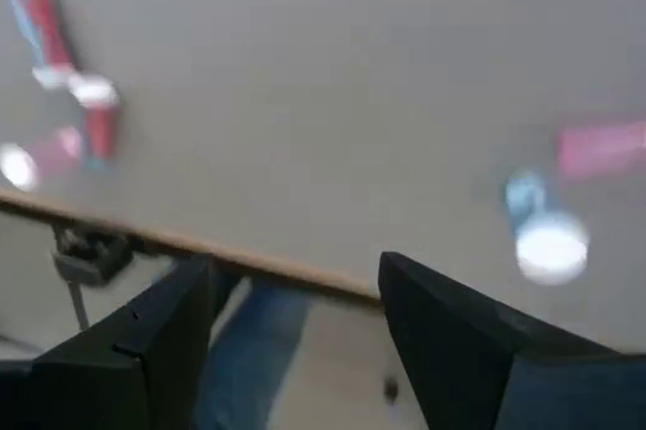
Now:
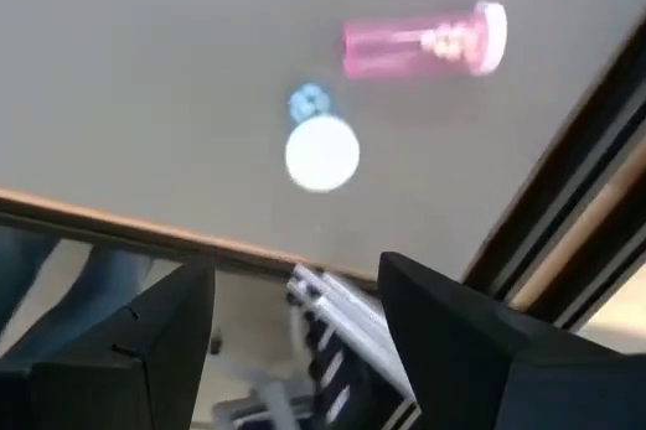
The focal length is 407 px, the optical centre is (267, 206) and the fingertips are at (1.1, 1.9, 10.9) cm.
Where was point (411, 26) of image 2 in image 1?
[630, 129]
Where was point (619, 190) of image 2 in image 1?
out of view
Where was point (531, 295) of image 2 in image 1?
out of view
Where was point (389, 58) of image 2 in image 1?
[609, 157]
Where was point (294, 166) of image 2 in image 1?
[527, 262]
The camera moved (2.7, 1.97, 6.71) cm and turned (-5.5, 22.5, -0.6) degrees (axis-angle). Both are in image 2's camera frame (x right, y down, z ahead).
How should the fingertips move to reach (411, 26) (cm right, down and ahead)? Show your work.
Match in image 1: (630, 129)
Lens distortion: small
With the camera's turn undone = (630, 129) rotated by (5.5, -22.5, 0.6) degrees = (414, 111)
Parallax in y = 111 − 26 = 85 px
Pixels from centre = 111 − 206 = -95 px
Depth = (focal length × move down − pixels from centre × move ahead) / parallax = (407 × 1.97 − (-95) × 6.71) / 85 = (801.79 − (-637.45)) / 85 = 1439.24 / 85 = 16.9 cm
Right of the camera = (x − centre x) × depth / focal length = (411 − 267) × 16.9 / 407 = 6.0 cm
Down from the camera = (y − centre y) × depth / focal length = (26 − 206) × 16.9 / 407 = -7.5 cm
Offset = (right, down, depth) − fingertips = (6.0, -7.5, 16.9) − (1.1, 1.9, 10.9) = (4.9, -9.4, 6.0) cm
Between the fingers? no
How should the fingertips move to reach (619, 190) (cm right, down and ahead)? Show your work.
Match in image 1: out of view, so can't triangulate
Depth ≈ 19.9 cm
Right of the camera ≈ 17.5 cm
Down from the camera ≈ -0.8 cm
Offset = (right, down, depth) − fingertips = (17.5, -0.8, 19.9) − (1.1, 1.9, 10.9) = (16.4, -2.7, 9.0) cm
Between the fingers? no
